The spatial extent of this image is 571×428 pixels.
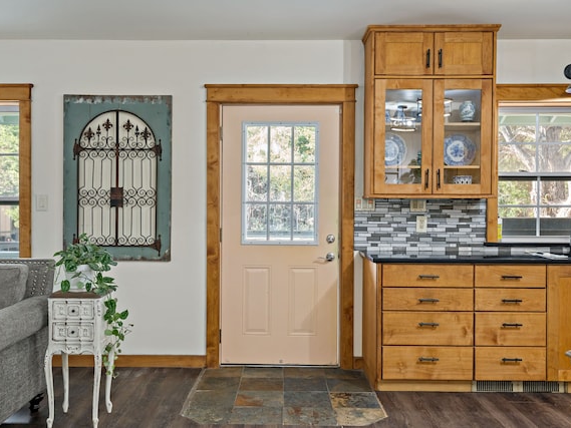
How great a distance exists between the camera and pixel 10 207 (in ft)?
12.1

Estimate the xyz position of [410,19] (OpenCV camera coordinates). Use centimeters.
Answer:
(82, -128, 317)

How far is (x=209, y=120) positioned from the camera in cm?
351

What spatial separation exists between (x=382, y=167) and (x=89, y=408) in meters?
2.35

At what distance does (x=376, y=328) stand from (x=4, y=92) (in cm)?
314

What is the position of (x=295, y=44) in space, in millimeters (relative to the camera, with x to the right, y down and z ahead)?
(73, -1248, 3546)

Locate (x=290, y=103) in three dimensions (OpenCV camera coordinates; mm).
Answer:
(36, -812, 3544)

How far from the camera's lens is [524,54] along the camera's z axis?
11.6 ft

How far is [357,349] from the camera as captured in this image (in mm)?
3549

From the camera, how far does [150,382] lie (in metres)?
3.22

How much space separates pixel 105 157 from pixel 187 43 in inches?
40.7

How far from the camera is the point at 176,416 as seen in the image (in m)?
2.69

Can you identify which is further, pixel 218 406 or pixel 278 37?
pixel 278 37

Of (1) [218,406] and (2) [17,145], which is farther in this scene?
(2) [17,145]

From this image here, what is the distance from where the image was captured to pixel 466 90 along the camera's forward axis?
3.27 metres

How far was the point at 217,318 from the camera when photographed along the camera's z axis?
355 cm

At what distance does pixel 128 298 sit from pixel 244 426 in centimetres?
146

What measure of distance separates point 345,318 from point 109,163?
6.80ft

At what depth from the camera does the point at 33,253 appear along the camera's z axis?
3.56 m

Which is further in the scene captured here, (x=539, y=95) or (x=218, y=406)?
(x=539, y=95)

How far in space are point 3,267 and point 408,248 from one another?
262cm
